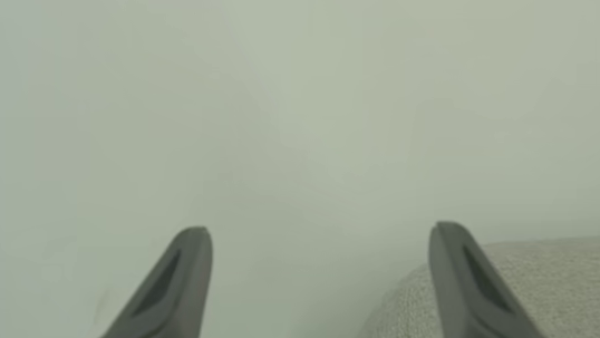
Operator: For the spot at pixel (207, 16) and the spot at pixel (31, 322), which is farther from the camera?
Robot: the spot at pixel (31, 322)
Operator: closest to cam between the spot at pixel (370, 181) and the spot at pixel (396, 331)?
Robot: the spot at pixel (396, 331)
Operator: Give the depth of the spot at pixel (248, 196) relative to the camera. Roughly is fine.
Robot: 0.40 meters
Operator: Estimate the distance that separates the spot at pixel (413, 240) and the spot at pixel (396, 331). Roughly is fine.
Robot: 0.16 meters
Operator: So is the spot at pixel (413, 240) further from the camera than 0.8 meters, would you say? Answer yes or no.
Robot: no
